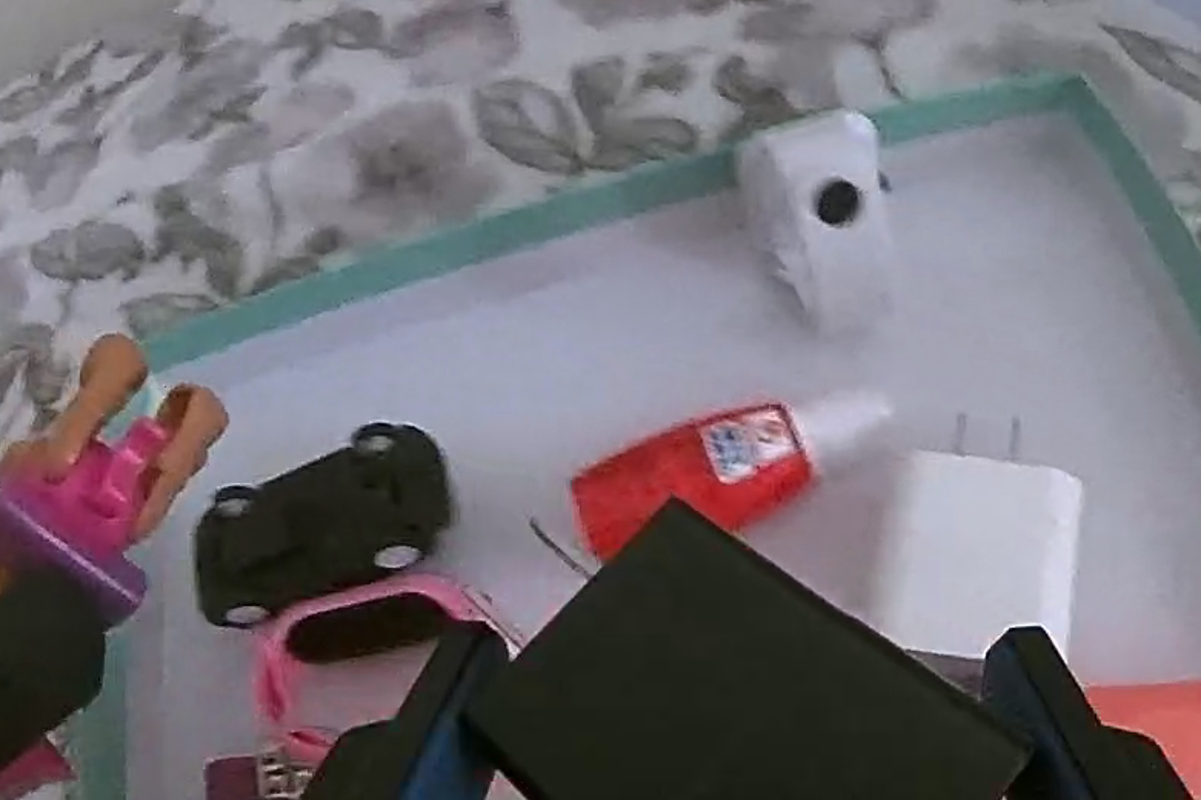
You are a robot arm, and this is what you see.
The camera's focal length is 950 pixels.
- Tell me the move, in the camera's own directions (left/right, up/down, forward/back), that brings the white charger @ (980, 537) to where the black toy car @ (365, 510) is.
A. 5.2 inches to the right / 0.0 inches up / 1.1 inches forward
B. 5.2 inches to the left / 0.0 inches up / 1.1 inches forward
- B. 5.2 inches to the left / 0.0 inches up / 1.1 inches forward
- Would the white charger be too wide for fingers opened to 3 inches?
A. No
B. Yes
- A. No
